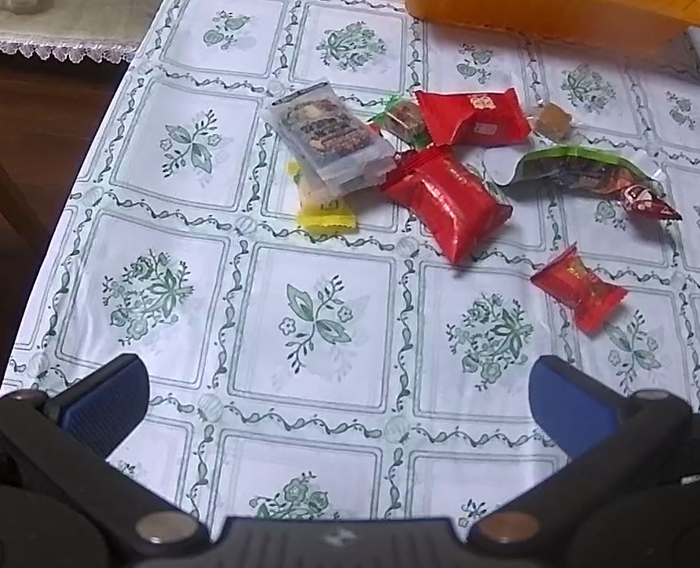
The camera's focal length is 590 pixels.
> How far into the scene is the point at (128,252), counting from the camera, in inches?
11.5 in
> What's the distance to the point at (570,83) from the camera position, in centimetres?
38.7 cm
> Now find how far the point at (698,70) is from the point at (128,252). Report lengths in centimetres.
48.0 cm
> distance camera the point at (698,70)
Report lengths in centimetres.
42.8 cm
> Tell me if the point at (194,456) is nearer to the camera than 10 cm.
No
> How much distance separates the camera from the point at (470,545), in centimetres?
6.3 cm
